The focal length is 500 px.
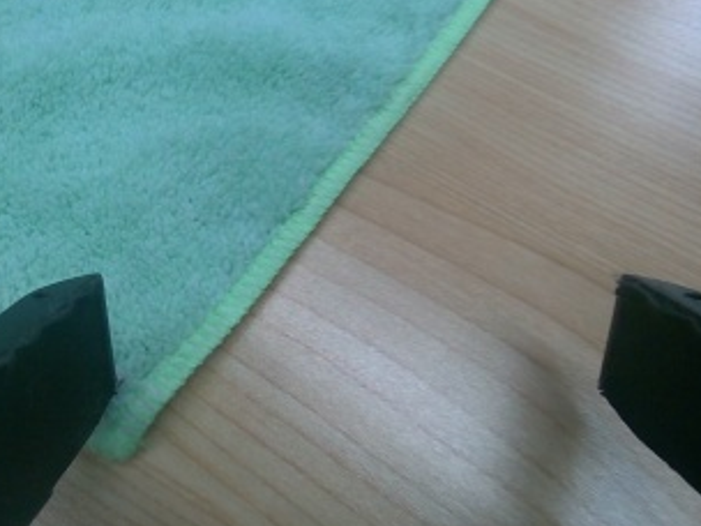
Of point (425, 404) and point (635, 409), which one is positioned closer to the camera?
point (635, 409)

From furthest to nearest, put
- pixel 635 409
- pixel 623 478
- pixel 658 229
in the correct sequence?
pixel 658 229 > pixel 623 478 > pixel 635 409

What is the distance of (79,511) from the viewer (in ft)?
0.306

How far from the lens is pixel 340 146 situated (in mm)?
134

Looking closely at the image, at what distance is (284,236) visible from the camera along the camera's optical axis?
0.398ft

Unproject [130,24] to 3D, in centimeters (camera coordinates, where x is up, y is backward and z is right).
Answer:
(7.4, -14.9, -6.8)

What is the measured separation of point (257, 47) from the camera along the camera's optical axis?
0.148m

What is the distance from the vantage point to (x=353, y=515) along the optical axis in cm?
9.7

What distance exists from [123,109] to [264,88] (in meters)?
0.040

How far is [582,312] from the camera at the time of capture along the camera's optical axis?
0.119 metres

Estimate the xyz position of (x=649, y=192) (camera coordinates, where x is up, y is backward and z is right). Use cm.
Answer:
(1.8, -13.4, 7.6)

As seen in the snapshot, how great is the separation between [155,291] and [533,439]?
0.088 metres

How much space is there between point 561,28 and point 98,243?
5.86 inches

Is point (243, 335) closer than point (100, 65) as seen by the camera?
Yes

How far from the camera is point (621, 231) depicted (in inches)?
5.06

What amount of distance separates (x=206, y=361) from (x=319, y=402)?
2.6 centimetres

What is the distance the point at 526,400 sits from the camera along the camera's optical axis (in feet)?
0.358

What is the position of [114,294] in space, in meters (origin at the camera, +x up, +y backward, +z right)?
(-0.007, -0.112, -0.055)

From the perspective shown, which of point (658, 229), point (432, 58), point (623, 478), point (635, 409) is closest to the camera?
point (635, 409)

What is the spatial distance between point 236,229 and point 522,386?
7.4cm

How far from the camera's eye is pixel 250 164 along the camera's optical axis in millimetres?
130

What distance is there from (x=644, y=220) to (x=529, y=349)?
4.8 cm
